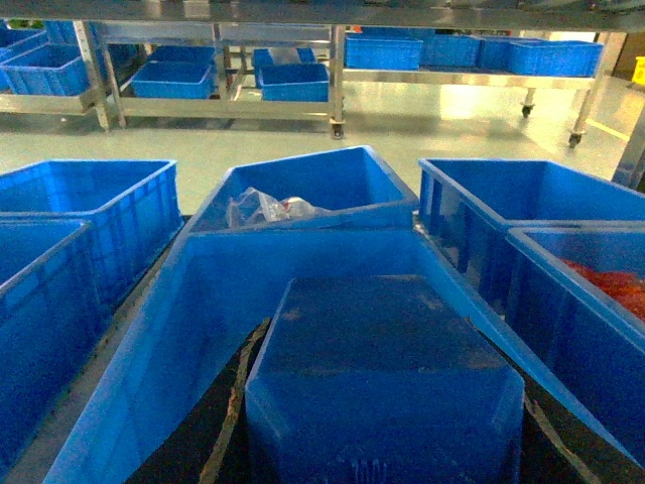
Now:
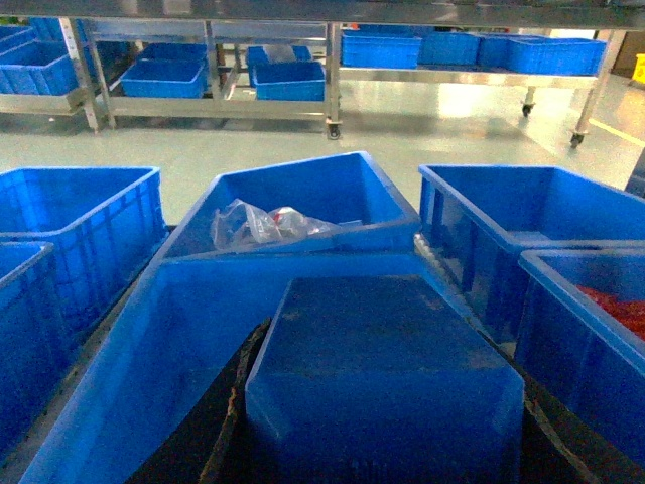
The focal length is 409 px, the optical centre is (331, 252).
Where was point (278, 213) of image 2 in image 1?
[288, 202]
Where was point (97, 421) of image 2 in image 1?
[147, 352]
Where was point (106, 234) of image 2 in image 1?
[131, 217]
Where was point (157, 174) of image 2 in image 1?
[174, 167]
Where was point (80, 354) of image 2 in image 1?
[111, 323]
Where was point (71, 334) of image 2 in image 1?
[103, 304]
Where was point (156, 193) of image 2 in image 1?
[173, 183]
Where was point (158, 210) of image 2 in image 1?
[175, 199]
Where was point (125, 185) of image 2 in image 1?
[146, 175]
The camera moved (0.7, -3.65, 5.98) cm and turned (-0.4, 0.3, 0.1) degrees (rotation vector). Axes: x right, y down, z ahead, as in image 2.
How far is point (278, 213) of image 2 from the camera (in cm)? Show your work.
In image 1: (288, 202)
Lens distortion: small
Corrected for the turn = (288, 202) rotated by (0.4, -0.3, -0.1) degrees = (286, 199)
Shift in y = 199 - 213 = -14 px
Pixels from centre = 199 - 252 = -53 px
Depth = (focal length * move down - pixels from centre * move ahead) / shift = (409 * (-3.65) - (-53) * 5.98) / (-14) = (-1492.85 - (-316.94)) / (-14) = -1175.91 / (-14) = 84.0 cm
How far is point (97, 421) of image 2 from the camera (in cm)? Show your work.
In image 1: (147, 352)
Lens distortion: small
Corrected for the turn = (147, 352) rotated by (0.4, -0.3, -0.1) degrees = (145, 350)
Shift in y = 350 - 421 = -71 px
Pixels from centre = 350 - 252 = 98 px
Depth = (focal length * move down - pixels from centre * move ahead) / shift = (409 * (-3.65) - 98 * 5.98) / (-71) = (-1492.85 - 586.04) / (-71) = -2078.89 / (-71) = 29.3 cm
